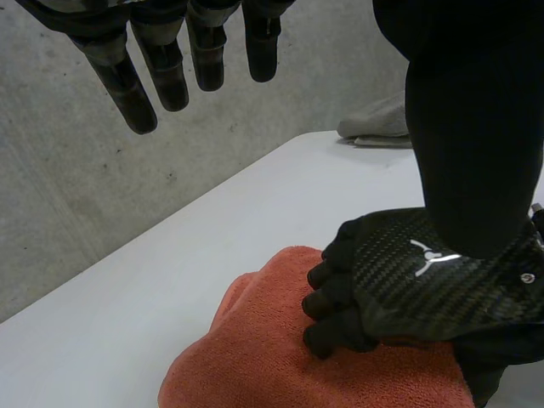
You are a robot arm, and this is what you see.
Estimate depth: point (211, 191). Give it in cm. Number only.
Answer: 78.8
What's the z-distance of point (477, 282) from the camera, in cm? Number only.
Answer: 16.3
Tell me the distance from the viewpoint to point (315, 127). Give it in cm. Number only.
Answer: 106.6
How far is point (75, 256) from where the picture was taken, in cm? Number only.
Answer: 60.6
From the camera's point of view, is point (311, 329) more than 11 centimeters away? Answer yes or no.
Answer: yes
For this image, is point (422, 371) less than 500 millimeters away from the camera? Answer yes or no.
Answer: yes
